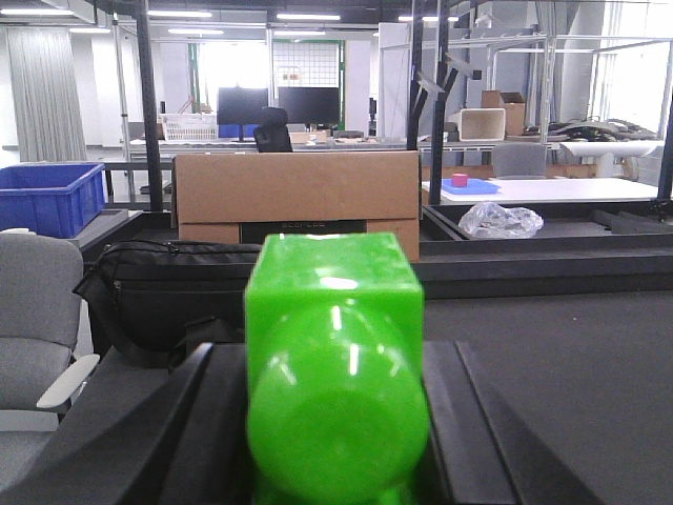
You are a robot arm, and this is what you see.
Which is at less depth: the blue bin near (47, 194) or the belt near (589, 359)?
belt

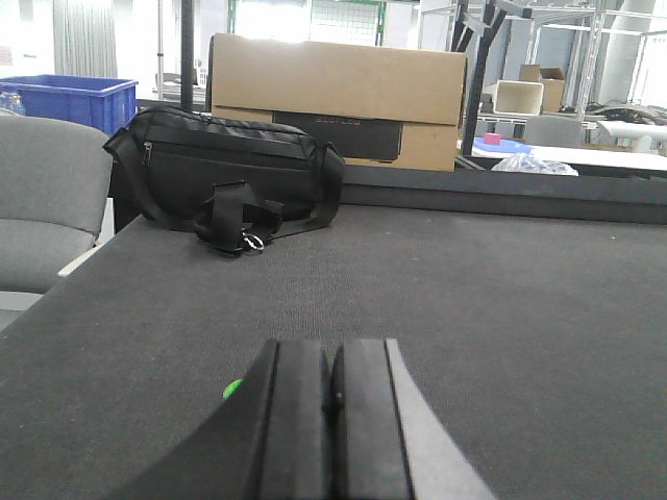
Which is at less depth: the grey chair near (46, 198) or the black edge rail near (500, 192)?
black edge rail

